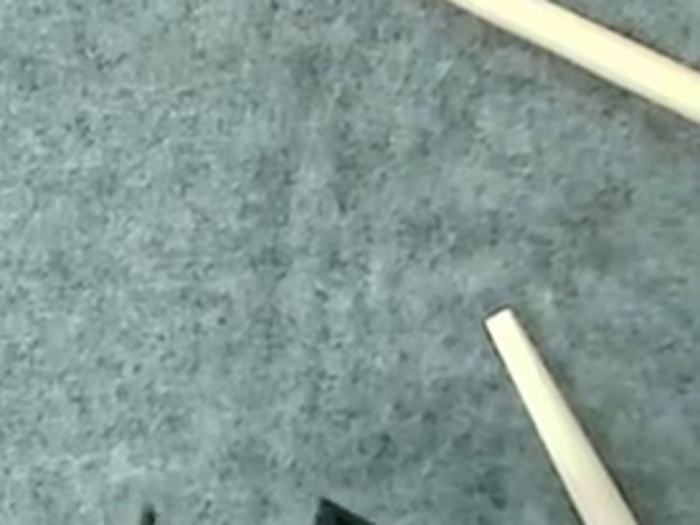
distance camera the point at (123, 31)
Measure in cm.
=> 18
For this image, determine the depth of the point at (511, 186). Measure in cm.
=> 16
What is the distance between the point at (221, 257) and the point at (511, 186), measured point to point, in cm?
=> 4
Please report the distance between the lens and the point at (341, 267). Measure in cm.
=> 16
